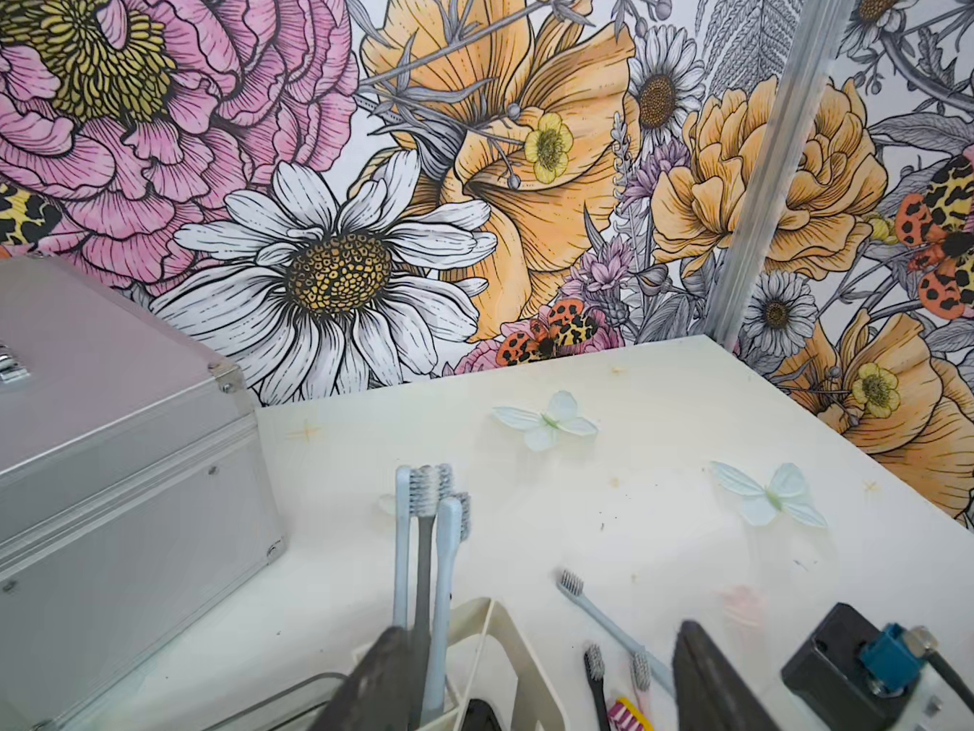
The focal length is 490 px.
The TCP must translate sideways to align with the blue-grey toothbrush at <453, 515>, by 3.8 cm left.
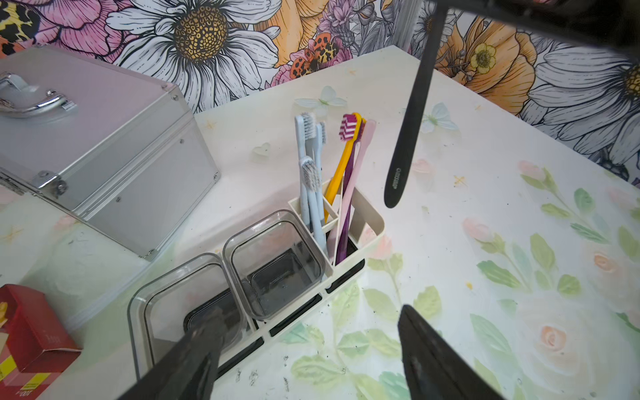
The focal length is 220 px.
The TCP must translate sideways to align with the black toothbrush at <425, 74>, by 6.5 cm right.
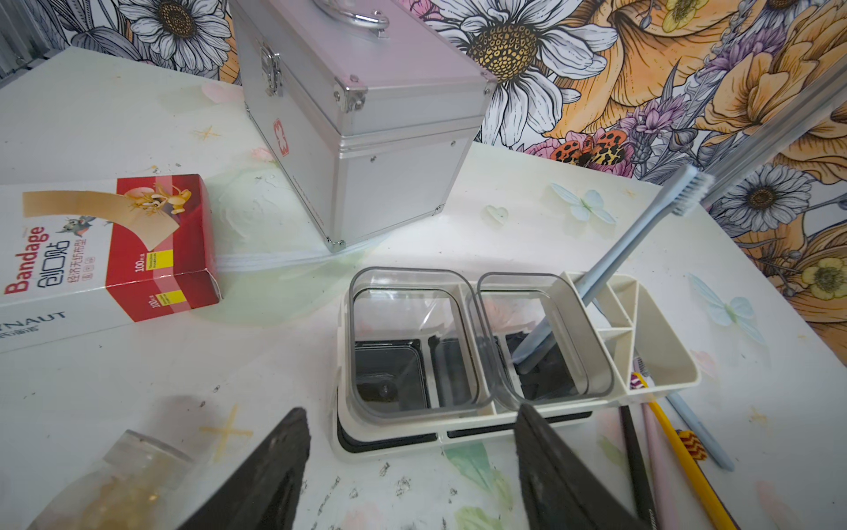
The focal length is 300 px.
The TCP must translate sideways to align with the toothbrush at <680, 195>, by 15.5 cm right.
